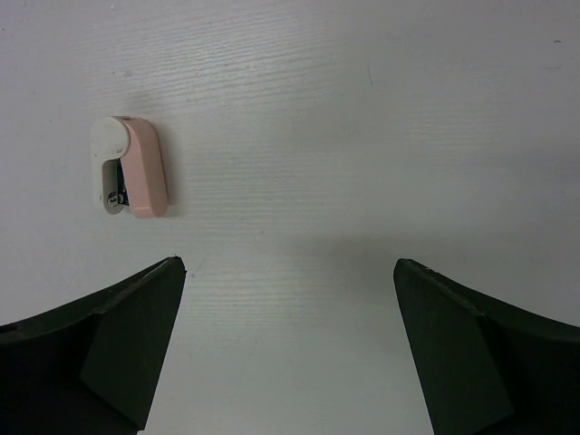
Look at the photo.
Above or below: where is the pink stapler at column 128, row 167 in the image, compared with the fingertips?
above

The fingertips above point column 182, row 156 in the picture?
no

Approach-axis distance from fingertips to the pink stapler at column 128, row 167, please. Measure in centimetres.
about 8.3 cm

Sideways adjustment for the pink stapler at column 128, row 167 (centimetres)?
9.8 cm to the left

